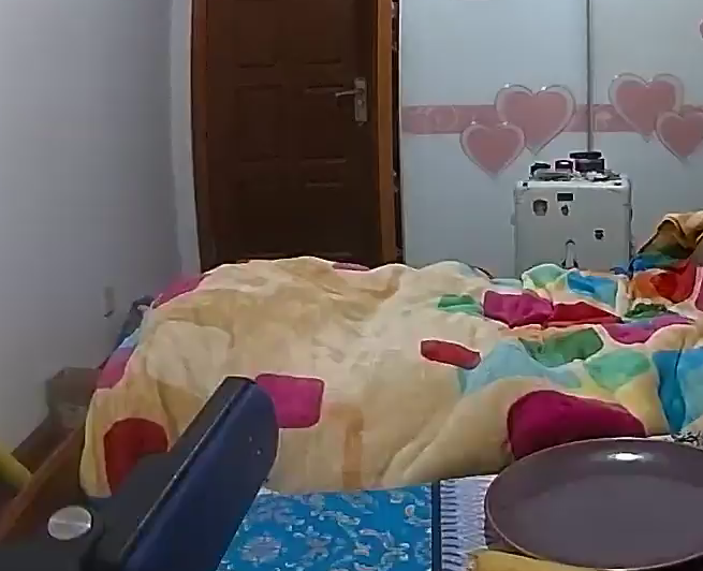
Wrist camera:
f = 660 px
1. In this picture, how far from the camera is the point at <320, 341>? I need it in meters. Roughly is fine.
Estimated at 0.91 m.
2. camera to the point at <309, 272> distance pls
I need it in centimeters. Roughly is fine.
Looks like 122 cm.
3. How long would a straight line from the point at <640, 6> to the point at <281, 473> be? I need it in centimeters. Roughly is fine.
209 cm
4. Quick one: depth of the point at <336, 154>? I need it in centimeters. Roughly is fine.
Roughly 286 cm from the viewpoint.
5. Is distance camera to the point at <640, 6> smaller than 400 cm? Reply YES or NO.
YES
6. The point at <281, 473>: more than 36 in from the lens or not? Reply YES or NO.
NO
